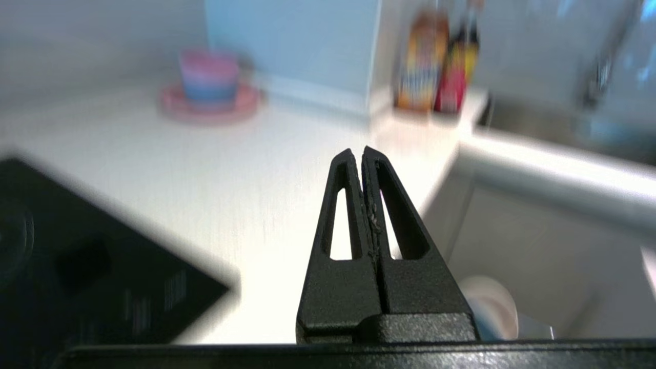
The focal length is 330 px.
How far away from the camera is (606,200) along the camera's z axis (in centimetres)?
54.3

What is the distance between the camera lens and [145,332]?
250 millimetres

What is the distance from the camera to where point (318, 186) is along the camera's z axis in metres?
0.458

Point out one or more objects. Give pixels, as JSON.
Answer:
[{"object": "white countertop", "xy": [179, 168]}]
